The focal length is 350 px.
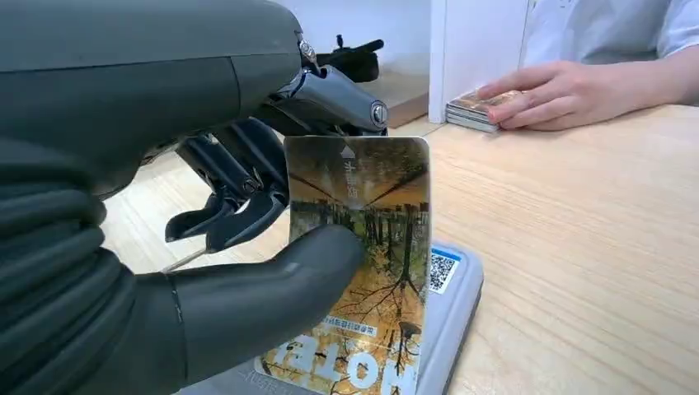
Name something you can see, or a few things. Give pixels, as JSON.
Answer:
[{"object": "grey sensor", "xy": [457, 296]}, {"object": "card", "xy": [386, 288]}]

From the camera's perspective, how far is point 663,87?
354 mm

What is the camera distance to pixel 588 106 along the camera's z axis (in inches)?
13.28

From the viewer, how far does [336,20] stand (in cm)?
65.3

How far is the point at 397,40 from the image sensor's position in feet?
1.902
